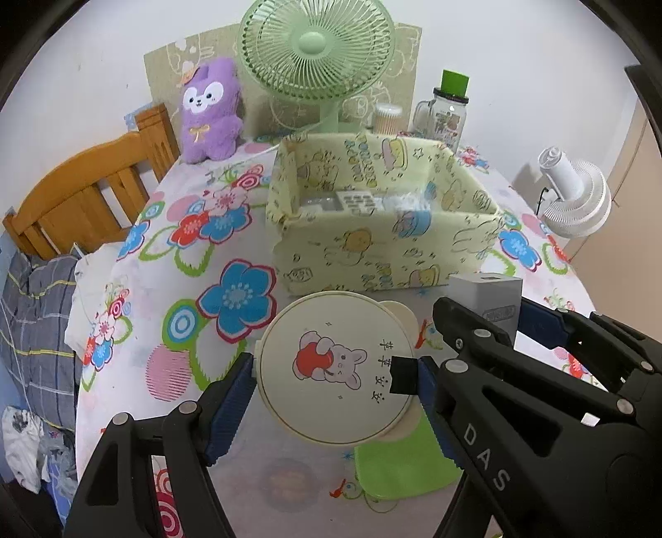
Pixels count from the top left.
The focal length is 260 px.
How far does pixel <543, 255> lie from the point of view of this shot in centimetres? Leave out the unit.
29.0

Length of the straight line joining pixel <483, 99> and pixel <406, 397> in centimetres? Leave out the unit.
72.6

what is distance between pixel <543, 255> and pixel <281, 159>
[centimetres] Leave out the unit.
38.5

